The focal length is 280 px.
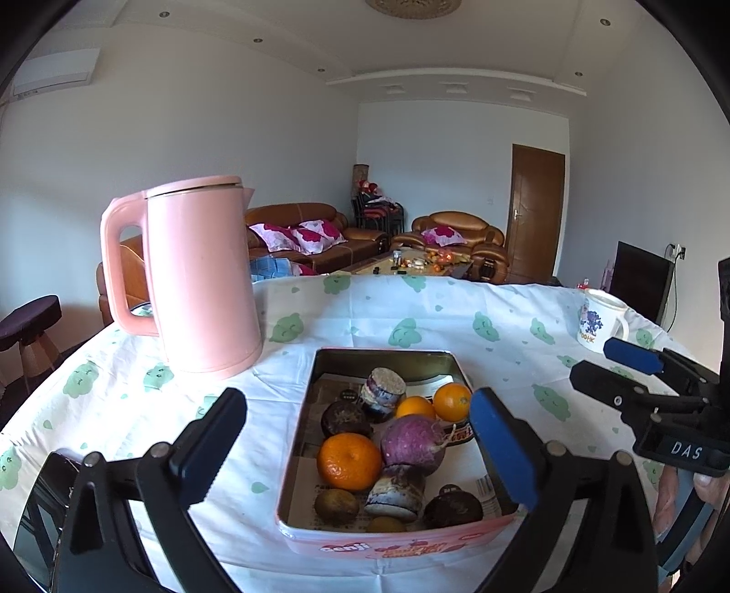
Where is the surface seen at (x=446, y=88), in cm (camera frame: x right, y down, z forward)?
(130.4, -324.8, 292.7)

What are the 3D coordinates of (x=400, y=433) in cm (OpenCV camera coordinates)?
(3.1, 8.6, 18.3)

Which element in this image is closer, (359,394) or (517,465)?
(517,465)

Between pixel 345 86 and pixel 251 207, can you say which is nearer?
pixel 251 207

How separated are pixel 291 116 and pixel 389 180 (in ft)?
6.478

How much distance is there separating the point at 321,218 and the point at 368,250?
769 mm

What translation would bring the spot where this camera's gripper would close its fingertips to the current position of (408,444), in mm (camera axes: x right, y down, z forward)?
(36, 57, 45)

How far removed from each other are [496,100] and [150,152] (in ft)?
14.598

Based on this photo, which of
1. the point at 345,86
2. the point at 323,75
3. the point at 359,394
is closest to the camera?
the point at 359,394

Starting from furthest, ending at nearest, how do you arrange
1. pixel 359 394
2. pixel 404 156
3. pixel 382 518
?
1. pixel 404 156
2. pixel 359 394
3. pixel 382 518

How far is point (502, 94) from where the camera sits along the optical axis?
2.630m

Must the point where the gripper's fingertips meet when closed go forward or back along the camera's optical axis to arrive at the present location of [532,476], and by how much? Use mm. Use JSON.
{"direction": "back", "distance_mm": 76}

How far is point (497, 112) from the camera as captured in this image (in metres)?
3.051

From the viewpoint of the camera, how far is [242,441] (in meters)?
0.216

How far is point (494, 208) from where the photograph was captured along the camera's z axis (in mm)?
3651

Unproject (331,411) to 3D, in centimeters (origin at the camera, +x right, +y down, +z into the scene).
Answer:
(-2.2, 8.3, 22.4)

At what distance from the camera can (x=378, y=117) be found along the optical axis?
12.700 feet

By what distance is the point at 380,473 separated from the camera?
0.173 m

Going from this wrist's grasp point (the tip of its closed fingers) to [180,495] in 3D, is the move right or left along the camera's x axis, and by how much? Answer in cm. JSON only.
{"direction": "left", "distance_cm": 4.6}

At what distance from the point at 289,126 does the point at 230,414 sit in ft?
12.196

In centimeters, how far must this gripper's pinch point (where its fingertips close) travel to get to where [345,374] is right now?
18.0

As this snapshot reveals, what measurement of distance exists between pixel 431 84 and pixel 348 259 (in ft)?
9.627

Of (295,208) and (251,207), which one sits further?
(295,208)

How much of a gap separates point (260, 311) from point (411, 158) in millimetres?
4388

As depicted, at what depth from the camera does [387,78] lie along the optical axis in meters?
2.858

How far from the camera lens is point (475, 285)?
478 mm

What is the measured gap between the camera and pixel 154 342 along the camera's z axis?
13.15 inches
